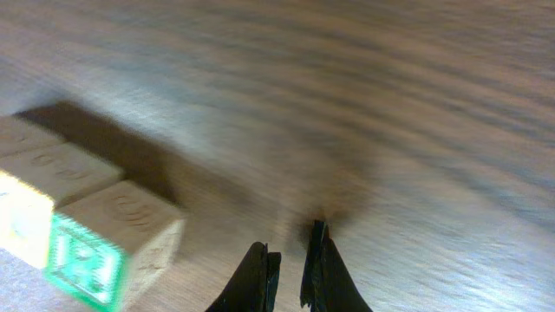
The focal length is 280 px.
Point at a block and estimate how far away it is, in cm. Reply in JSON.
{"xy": [118, 229], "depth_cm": 8.9}
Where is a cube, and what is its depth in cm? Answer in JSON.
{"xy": [23, 137], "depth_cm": 10.9}
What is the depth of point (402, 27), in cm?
7.4
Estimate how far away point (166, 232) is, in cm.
9.9
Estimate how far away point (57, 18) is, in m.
0.102
